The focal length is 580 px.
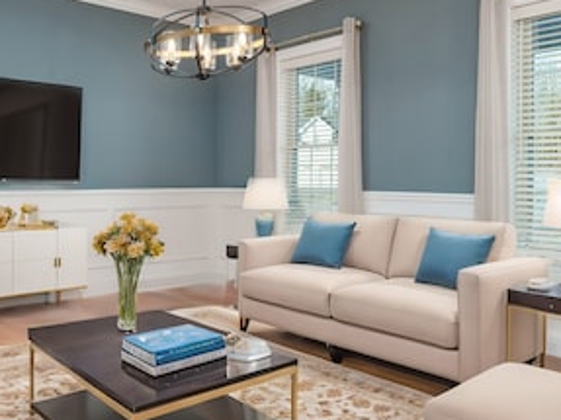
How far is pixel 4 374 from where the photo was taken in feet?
10.7

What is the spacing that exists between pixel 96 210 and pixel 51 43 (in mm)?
1553

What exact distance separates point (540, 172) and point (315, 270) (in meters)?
1.61

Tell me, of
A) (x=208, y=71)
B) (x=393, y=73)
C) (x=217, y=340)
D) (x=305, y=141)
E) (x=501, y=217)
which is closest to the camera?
(x=217, y=340)

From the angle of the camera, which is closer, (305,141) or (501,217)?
(501,217)

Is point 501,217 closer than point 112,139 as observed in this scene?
Yes

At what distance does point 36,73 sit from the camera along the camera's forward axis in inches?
197

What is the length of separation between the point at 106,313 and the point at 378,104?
2.78 metres

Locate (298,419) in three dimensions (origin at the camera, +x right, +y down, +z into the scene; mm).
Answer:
(76, 931, 2649)

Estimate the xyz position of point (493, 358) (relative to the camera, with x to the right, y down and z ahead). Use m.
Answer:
(1.06, 0.74, 2.95)

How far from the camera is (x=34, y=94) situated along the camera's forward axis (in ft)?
16.3

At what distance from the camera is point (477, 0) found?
3.98 metres

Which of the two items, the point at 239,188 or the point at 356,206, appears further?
the point at 239,188

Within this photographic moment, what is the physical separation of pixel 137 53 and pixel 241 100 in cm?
115

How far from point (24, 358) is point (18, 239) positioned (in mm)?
1363

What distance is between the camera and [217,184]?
6.35 metres

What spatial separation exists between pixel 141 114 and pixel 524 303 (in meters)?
4.06

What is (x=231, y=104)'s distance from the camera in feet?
20.2

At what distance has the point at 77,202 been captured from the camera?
5264mm

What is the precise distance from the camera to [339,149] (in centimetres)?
491

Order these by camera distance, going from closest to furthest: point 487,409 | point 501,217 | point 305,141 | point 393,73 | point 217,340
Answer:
point 487,409 < point 217,340 < point 501,217 < point 393,73 < point 305,141

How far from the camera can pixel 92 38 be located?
5326 mm

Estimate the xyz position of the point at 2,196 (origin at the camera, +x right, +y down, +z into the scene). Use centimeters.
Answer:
(-235, -13, 485)
